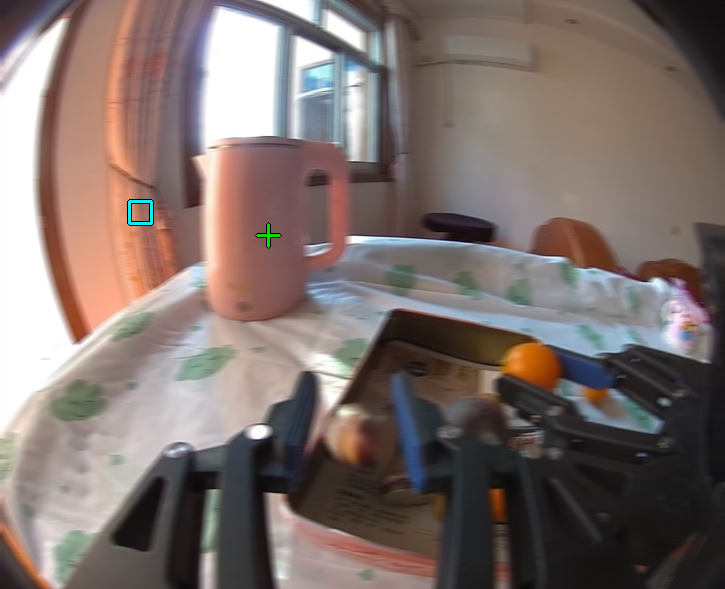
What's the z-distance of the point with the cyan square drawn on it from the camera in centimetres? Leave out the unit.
58.3
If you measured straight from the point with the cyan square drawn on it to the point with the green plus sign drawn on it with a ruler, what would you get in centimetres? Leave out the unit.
62.7
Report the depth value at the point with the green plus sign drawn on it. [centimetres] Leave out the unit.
29.4
